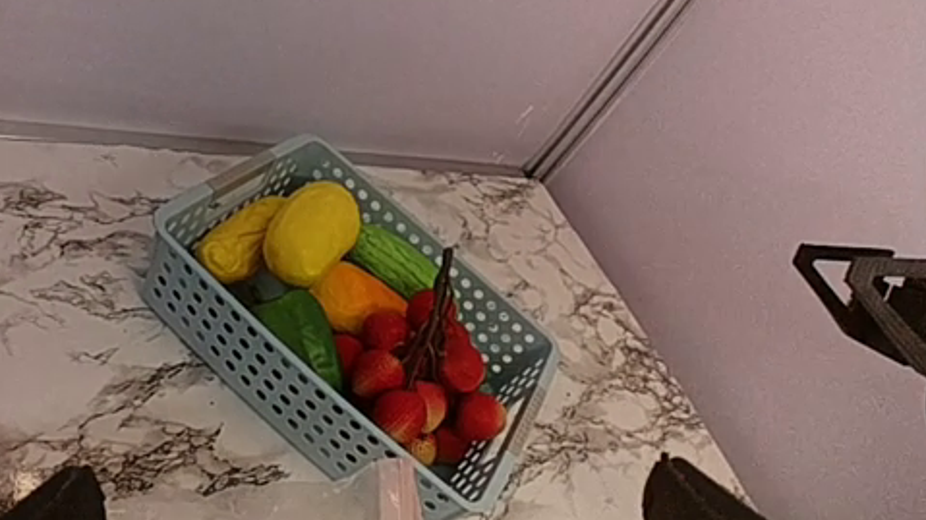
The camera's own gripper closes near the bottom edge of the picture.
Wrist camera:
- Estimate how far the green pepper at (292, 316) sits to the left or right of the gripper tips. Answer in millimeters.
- left: 52 mm
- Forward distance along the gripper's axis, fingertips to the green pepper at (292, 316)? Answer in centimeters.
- roughly 28.9 cm
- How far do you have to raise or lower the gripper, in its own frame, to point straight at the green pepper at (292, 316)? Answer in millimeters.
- down: 178 mm
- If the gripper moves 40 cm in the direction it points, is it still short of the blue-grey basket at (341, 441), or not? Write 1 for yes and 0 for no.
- 0
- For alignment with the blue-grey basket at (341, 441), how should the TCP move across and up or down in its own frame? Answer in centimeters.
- left: 1.9 cm and down: 24.0 cm
